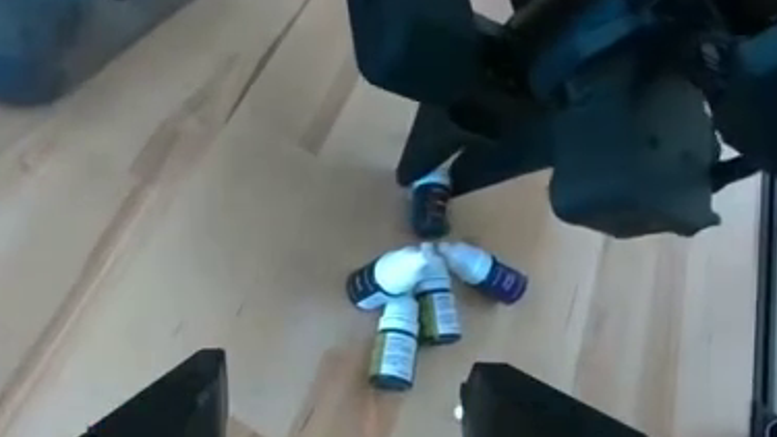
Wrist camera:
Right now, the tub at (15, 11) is 7 inches from the gripper tips.
